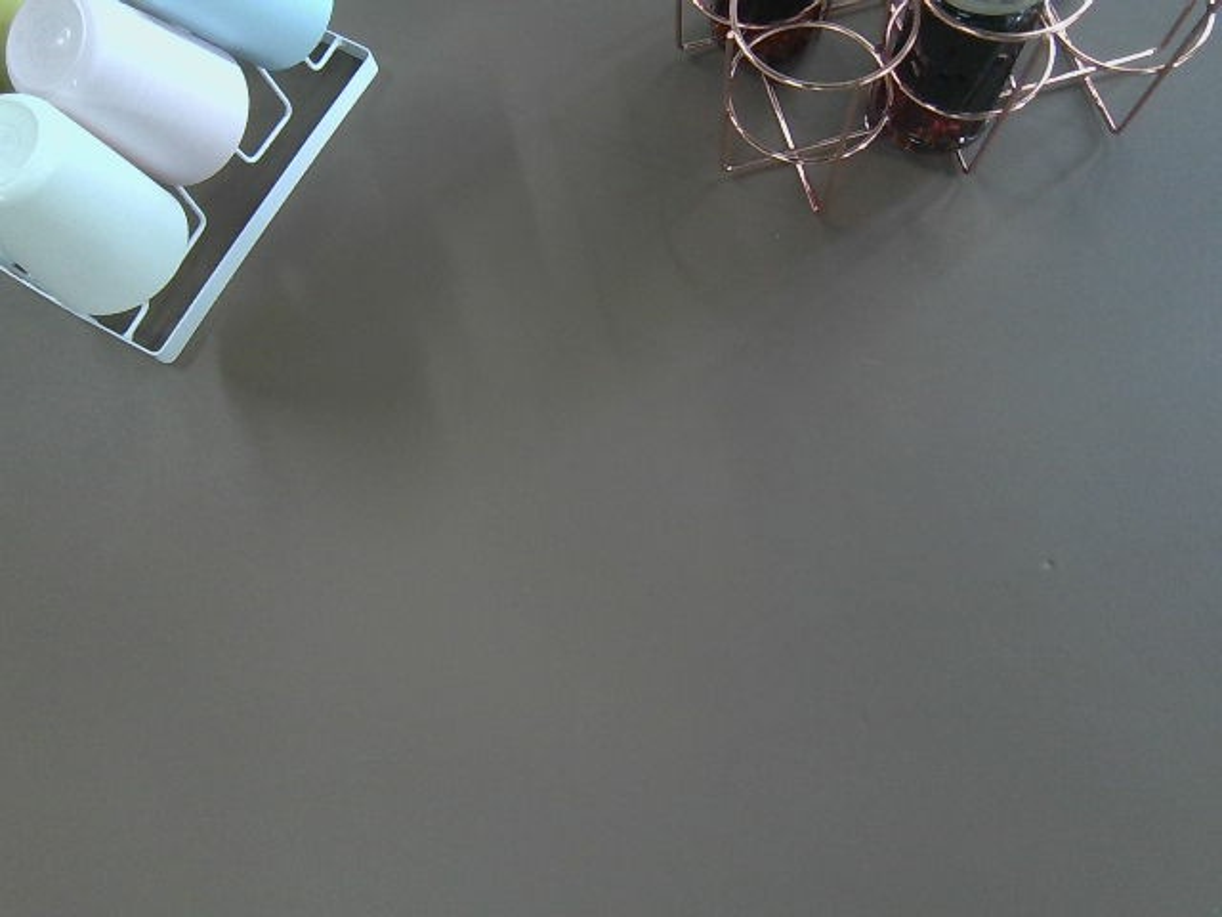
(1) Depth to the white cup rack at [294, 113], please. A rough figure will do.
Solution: 55 cm
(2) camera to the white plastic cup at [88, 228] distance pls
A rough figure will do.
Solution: 39 cm
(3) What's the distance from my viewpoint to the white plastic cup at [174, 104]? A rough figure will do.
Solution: 42 cm
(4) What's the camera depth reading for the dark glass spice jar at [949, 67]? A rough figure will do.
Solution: 44 cm
